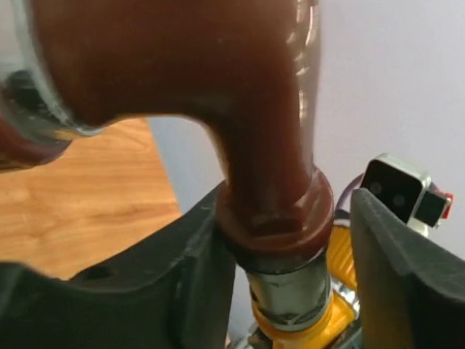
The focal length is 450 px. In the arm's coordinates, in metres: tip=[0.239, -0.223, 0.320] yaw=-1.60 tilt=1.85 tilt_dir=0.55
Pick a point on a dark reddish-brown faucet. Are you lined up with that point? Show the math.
Dark reddish-brown faucet: pixel (42, 31)
Going straight down, the gripper lands: left of the image
Gap right in the image: about -0.066 m (measured parallel to the ground, though from here the point appears right of the landing spot)
Gap up in the image: about -0.061 m
Image right, in the arm's axes = (cos(yaw), sin(yaw)) = (cos(-1.60), sin(-1.60)) = (-0.029, -1.000)
Image up, in the arm's axes = (-sin(yaw), cos(yaw)) = (1.000, -0.029)
Move = gap right * image right + gap up * image up = -0.066 * (-0.029, -1.000) + (-0.061) * (1.000, -0.029) = (-0.059, 0.068) m
Target = tip + move = (0.239, -0.223) + (-0.059, 0.068) = (0.180, -0.155) m
Length of the move = sqrt((-0.059)^2 + 0.068^2) = 0.090 m
Lined up (within 0.02 m)? 0.090 >= 0.02, so no
